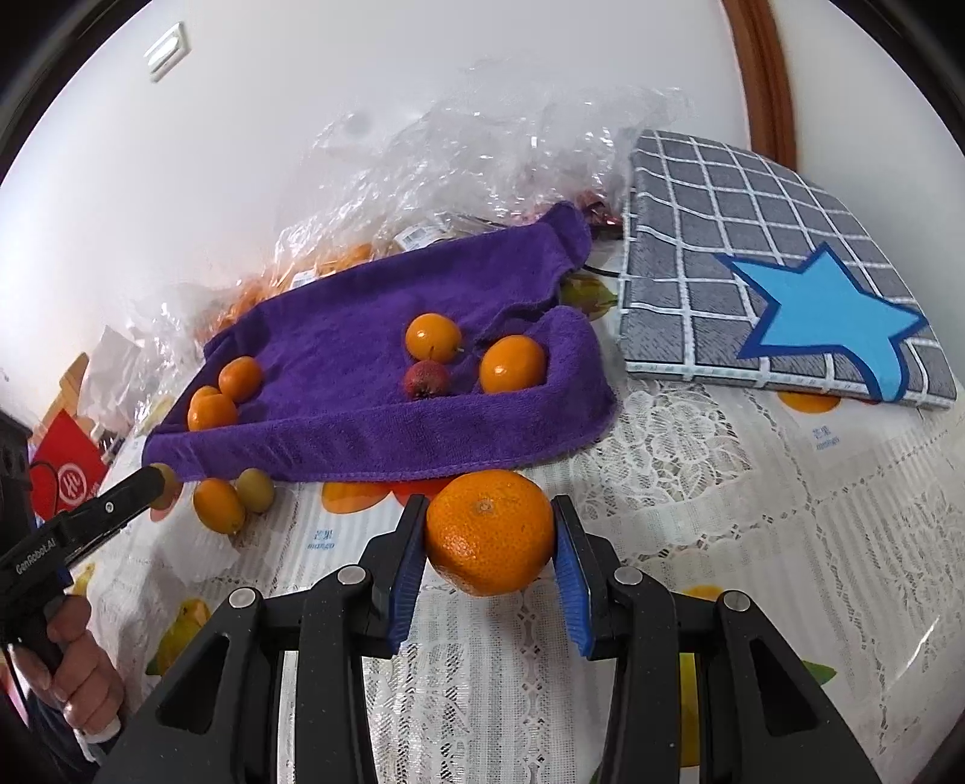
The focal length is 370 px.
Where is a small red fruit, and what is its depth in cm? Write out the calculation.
Position in the image: (427, 380)
Endpoints: (403, 381), (450, 375)
Size in the image = √((450 - 403)² + (381 - 375)²) = 47 px
True size ≈ 2.4 cm
Distance = focal length × true size / size in the image = 370 × 2.4 / 47 = 18.9 cm
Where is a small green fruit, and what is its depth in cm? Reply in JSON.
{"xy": [256, 490], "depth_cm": 17.3}
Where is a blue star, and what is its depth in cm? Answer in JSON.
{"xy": [778, 283], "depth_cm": 17.5}
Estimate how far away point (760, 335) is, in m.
0.149
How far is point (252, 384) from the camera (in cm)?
26.6
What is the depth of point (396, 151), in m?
0.358
